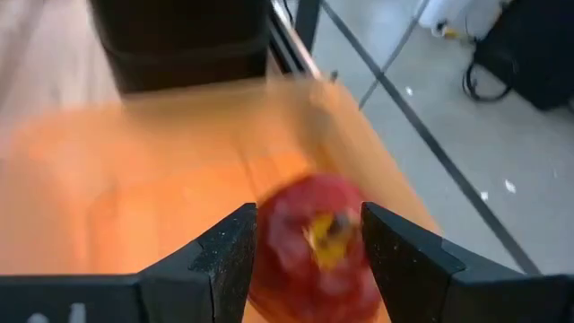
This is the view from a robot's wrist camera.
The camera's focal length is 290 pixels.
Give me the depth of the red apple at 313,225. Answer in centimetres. 12.1 cm
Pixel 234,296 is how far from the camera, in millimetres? 75 mm
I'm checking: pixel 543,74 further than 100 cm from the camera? Yes
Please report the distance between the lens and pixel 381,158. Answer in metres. 0.180 m
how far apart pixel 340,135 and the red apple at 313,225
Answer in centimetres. 10.6 cm
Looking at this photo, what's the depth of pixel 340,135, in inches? 8.3 in
